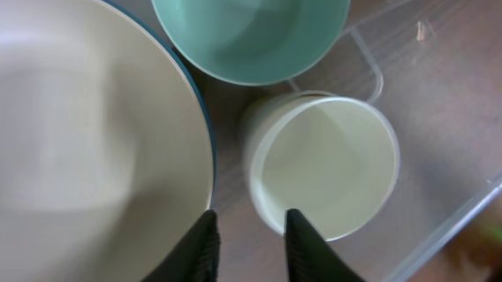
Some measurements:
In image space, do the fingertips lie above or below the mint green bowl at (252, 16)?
below
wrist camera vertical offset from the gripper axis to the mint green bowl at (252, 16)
51 millimeters up
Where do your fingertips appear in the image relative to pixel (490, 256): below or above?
above
